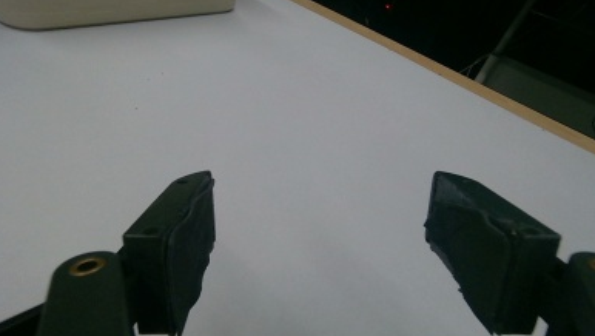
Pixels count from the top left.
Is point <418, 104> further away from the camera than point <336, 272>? yes
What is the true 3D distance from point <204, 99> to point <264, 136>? roughly 6.2 cm
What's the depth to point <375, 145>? The depth is 27.2 cm.
